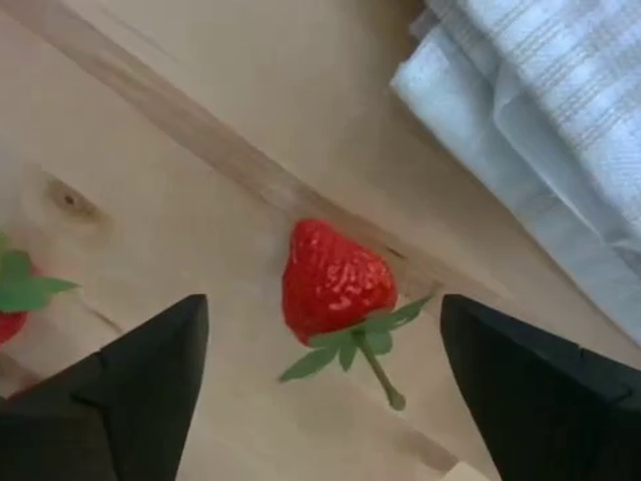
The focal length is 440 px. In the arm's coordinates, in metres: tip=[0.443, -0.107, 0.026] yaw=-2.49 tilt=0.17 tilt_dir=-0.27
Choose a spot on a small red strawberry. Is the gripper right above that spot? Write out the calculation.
Small red strawberry: pixel (337, 283)
Where the gripper would land: (337, 311)
Offset right in the image ≈ 0.000 m
Offset up in the image ≈ 0.007 m
Image right, in the arm's axes = (cos(yaw), sin(yaw)) = (cos(-2.49), sin(-2.49)) = (-0.795, -0.606)
Image up, in the arm's axes = (-sin(yaw), cos(yaw)) = (0.606, -0.795)
Move = offset right · image right + offset up · image up = 0.000 · (-0.795, -0.606) + 0.007 · (0.606, -0.795) = (0.004, -0.006) m
Target = tip + move = (0.443, -0.107) + (0.004, -0.006) = (0.447, -0.113) m
Length of the move = √(0.004² + (-0.006)²) = 0.007 m
Lined up (within 0.02 m)? 0.007 < 0.02, so yes
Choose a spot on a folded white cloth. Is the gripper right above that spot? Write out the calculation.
Folded white cloth: pixel (618, 134)
Where the gripper would land: (337, 311)
Offset right in the image ≈ 0.064 m
Offset up in the image ≈ 0.044 m
Image right, in the arm's axes = (cos(yaw), sin(yaw)) = (cos(-2.49), sin(-2.49)) = (-0.795, -0.606)
Image up, in the arm's axes = (-sin(yaw), cos(yaw)) = (0.606, -0.795)
Move = offset right · image right + offset up · image up = 0.064 · (-0.795, -0.606) + 0.044 · (0.606, -0.795) = (-0.024, -0.074) m
Target = tip + move = (0.443, -0.107) + (-0.024, -0.074) = (0.419, -0.181) m
Length of the move = √((-0.024)² + (-0.074)²) = 0.078 m
Lined up (within 0.02 m)? 0.078 ≥ 0.02, so no
